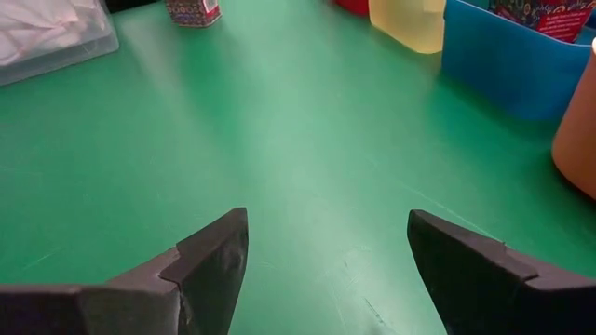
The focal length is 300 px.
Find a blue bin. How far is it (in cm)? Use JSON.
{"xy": [512, 63], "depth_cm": 22.2}
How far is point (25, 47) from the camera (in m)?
0.350
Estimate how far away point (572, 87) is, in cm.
19.8
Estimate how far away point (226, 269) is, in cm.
8.0
